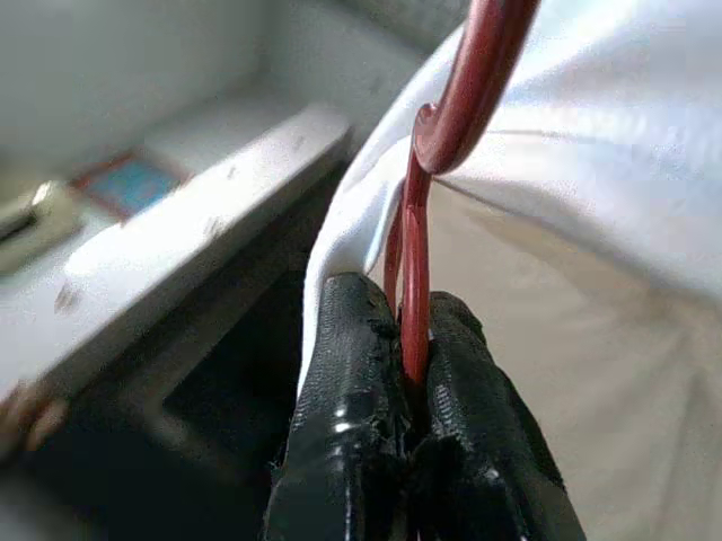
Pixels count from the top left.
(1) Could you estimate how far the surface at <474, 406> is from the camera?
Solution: It's about 2.3 in away.
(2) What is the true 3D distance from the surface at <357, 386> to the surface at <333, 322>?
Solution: Roughly 0.6 in.
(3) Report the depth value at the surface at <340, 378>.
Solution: The depth is 2.4 in.
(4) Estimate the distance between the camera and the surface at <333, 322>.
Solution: It's about 2.8 in away.
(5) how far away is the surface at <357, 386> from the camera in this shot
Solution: Looks like 2.4 in.
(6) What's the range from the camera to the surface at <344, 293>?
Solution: Roughly 3.1 in.
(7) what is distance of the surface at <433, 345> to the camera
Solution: It's about 2.7 in away.
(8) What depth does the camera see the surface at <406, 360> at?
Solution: Estimated at 2.7 in.
